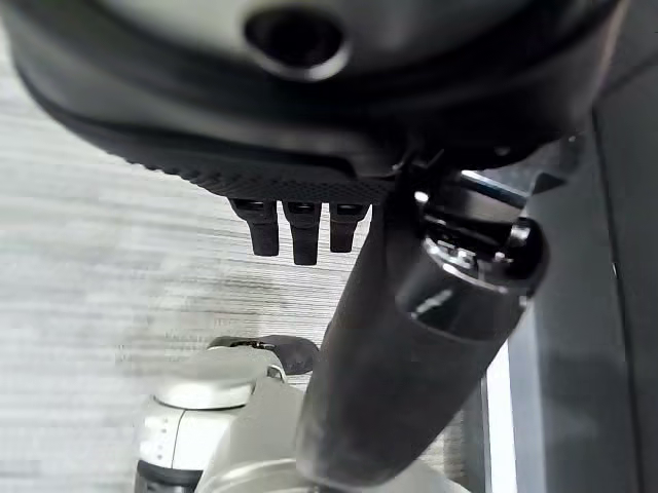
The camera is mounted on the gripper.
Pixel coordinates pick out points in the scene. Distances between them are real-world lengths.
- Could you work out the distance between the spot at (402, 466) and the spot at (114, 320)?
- 57.7 centimetres.
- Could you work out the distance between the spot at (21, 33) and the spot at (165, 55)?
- 2.1 centimetres.
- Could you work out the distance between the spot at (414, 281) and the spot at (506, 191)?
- 2.8 centimetres.
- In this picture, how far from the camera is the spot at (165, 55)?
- 4.8 centimetres.
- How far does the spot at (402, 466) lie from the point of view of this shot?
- 9.6 centimetres.
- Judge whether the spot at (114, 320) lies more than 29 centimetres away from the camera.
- Yep.
